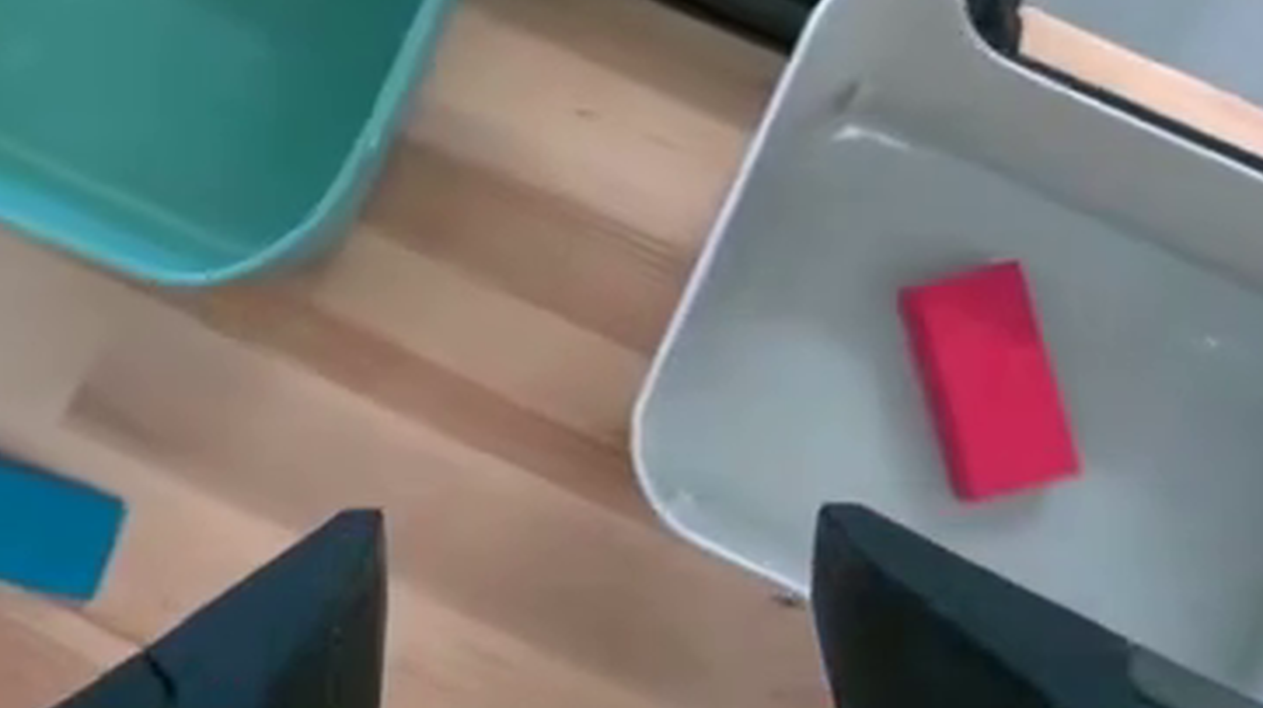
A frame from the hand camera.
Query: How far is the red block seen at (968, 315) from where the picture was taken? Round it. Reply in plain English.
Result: The red block seen at (968, 315) has a depth from the camera of 0.31 m.
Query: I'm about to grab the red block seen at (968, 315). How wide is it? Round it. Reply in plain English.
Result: Measured across, the red block seen at (968, 315) comes to 0.03 m.
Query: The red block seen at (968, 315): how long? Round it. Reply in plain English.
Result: The longest measurement of the red block seen at (968, 315) is around 0.06 m.
